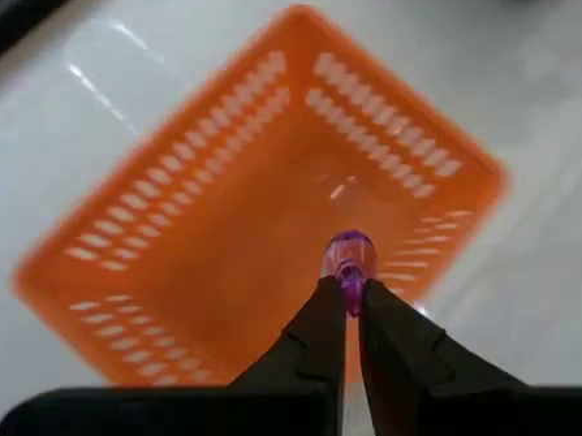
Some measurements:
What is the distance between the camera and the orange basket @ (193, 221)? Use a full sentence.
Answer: From the viewpoint of this photo, the orange basket @ (193, 221) is 0.206 metres away.
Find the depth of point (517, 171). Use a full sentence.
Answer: The camera sees point (517, 171) at a depth of 0.218 metres.
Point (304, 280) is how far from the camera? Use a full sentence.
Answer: In this image, the depth of point (304, 280) is roughly 0.202 metres.
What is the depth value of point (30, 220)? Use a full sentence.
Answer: The image puts point (30, 220) at a depth of 0.211 metres.
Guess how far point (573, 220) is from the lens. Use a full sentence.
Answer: In camera coordinates, point (573, 220) has a depth of 0.212 metres.
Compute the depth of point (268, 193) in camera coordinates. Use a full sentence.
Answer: Point (268, 193) appears at a camera distance of 0.211 metres.
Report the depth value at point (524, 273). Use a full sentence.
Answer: Point (524, 273) sits 0.207 metres from the camera.
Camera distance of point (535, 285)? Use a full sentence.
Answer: Seen from the camera, point (535, 285) lies at a depth of 0.205 metres.
